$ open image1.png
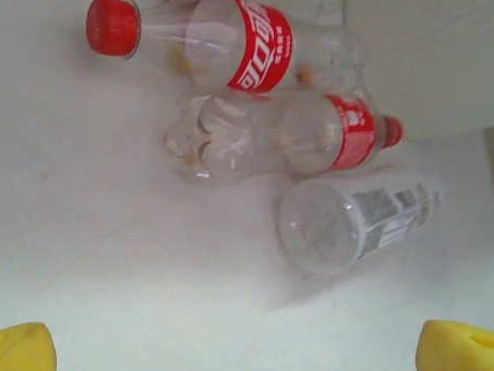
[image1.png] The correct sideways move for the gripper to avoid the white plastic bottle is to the left.
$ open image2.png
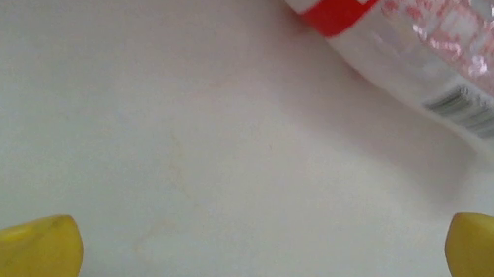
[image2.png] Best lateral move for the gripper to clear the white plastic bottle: left.
